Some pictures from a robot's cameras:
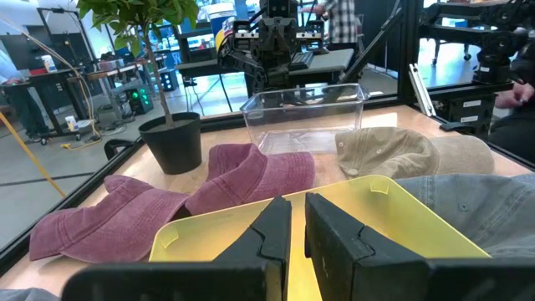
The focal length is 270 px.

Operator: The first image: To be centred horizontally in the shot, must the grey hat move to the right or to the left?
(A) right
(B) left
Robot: B
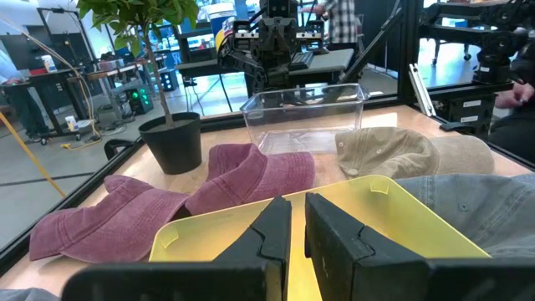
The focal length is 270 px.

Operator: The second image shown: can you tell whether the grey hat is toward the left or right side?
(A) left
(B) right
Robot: B
